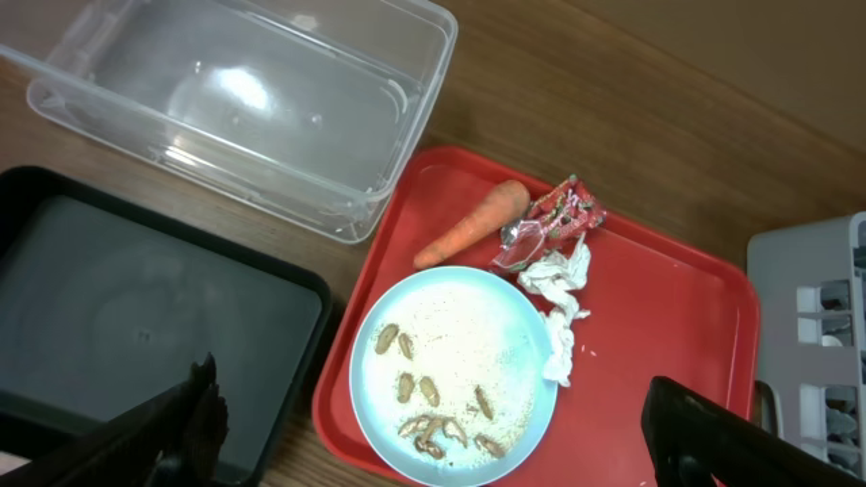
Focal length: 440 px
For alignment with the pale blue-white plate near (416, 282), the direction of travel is left.
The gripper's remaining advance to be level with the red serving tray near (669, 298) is 31.9cm.
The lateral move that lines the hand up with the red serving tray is 24.8cm to the right.
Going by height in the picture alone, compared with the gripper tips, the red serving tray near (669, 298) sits higher.
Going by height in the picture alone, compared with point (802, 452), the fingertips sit higher.
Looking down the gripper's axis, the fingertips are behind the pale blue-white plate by 26.7cm.
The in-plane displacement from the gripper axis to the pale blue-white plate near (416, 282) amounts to 1.6cm to the left and 13.1cm down.
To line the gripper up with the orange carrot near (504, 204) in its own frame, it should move 6.6cm to the right and 7.6cm down.
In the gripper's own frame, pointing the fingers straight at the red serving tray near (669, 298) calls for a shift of 24.8cm to the right and 18.1cm down.
